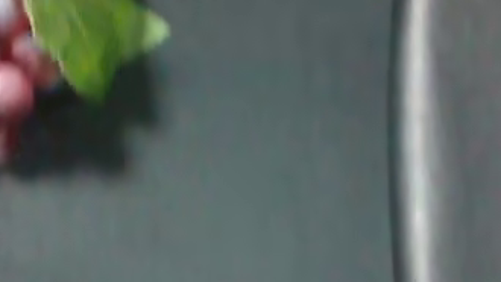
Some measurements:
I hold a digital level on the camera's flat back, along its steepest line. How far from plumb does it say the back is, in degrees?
Approx. 70 degrees.

